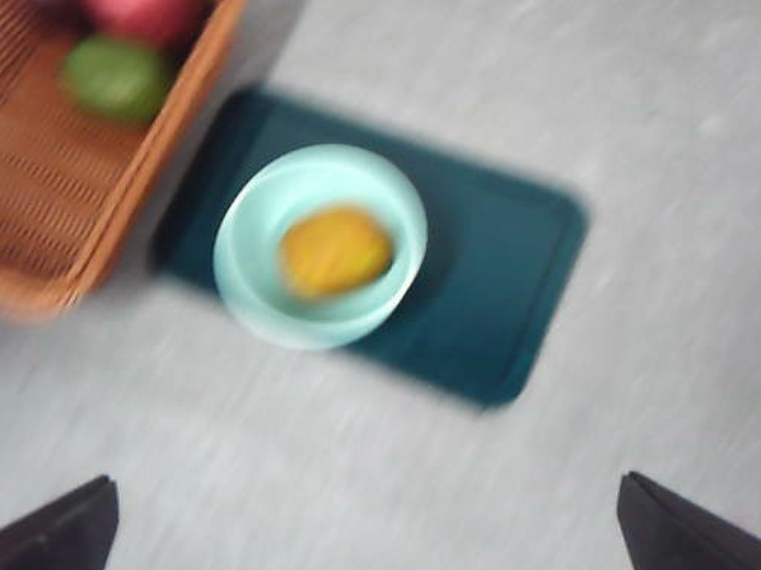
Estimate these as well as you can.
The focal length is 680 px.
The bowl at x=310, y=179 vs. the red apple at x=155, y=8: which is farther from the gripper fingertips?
the red apple
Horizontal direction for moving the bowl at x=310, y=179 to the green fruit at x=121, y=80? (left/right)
left
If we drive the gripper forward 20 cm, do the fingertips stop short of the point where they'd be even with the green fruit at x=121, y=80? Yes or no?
yes
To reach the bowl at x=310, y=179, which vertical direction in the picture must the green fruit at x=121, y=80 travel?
down
